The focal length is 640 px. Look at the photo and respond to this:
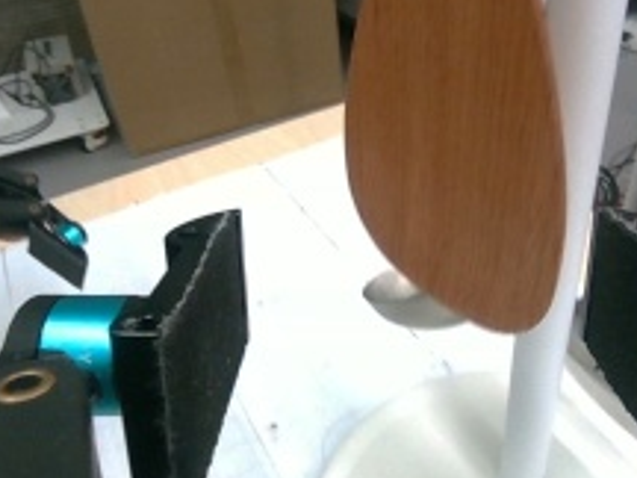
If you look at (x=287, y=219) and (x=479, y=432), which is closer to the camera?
(x=479, y=432)

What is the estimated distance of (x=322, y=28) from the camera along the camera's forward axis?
2.040 m

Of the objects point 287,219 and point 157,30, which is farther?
point 157,30

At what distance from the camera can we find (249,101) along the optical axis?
2074 mm

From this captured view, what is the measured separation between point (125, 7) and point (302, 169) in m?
1.375

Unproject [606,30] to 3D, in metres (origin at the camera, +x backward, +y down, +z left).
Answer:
(-0.150, -0.050, -0.070)

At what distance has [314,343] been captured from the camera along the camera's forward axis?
450mm

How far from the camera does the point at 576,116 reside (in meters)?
0.163

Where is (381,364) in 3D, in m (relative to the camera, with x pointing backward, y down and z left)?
(-0.427, 0.083, -0.043)

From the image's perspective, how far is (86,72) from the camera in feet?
7.668

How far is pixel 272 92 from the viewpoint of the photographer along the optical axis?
2089 millimetres

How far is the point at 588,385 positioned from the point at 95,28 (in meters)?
1.735

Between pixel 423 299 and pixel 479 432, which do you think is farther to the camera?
pixel 479 432

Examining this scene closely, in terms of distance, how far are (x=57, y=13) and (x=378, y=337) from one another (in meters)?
2.325

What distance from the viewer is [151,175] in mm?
689

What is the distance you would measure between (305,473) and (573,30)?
11.63 inches

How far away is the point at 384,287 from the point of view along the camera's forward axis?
268mm

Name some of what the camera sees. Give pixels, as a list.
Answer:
- blade (449, 101)
